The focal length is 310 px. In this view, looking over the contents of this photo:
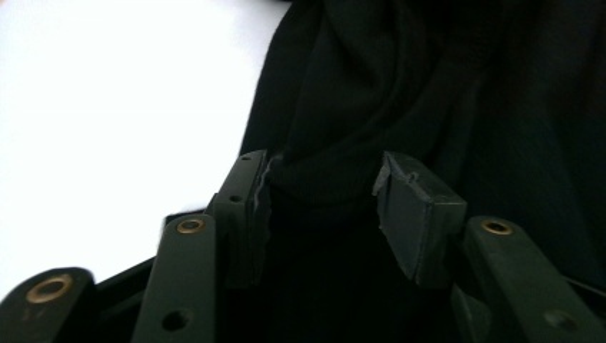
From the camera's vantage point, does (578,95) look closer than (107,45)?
Yes

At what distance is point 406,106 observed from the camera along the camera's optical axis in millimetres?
131

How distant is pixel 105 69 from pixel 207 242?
19.1 centimetres

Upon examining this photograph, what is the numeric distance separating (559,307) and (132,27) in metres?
0.26

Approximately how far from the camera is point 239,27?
196mm

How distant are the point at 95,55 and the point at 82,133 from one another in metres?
0.07

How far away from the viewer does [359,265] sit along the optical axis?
0.376ft

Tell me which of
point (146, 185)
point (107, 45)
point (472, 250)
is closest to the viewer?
point (472, 250)

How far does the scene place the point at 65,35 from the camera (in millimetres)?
223

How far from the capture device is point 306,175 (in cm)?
11.8

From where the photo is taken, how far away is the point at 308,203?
11.8 centimetres

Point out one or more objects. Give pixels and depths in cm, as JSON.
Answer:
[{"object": "garment", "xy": [322, 172], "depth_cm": 11.9}]

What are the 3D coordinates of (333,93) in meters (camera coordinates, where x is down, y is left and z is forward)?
(-0.033, -0.013, 0.131)

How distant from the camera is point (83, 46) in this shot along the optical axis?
0.21 m

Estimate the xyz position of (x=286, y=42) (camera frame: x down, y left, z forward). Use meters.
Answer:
(-0.066, 0.008, 0.158)

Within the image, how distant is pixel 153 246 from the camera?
0.463ft

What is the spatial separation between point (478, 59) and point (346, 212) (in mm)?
90

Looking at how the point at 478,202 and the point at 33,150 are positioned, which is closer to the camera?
the point at 478,202
